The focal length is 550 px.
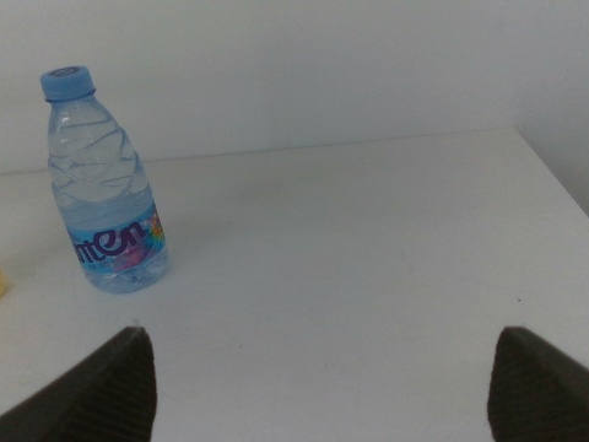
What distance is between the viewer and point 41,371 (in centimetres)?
35.7

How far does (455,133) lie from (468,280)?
0.918 ft

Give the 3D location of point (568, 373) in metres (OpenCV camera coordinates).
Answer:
(0.046, 0.026, 0.094)

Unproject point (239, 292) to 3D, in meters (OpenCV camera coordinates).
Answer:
(-0.040, 0.053, 0.409)

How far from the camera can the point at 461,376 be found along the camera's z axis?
1.047ft

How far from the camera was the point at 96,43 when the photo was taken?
22.57 inches

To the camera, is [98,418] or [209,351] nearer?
[98,418]

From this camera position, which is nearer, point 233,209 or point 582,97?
point 233,209

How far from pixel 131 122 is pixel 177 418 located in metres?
0.395

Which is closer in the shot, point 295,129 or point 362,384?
point 362,384

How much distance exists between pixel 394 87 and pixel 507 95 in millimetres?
123

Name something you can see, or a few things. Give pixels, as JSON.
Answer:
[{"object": "water bottle", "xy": [102, 184]}]

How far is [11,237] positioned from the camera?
20.49 inches

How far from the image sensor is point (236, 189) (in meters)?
0.560

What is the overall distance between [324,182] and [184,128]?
179 mm

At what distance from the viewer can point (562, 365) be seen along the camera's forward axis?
3.82 inches

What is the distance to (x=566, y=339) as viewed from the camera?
0.337 meters

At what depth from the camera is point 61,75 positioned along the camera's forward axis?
14.22 inches
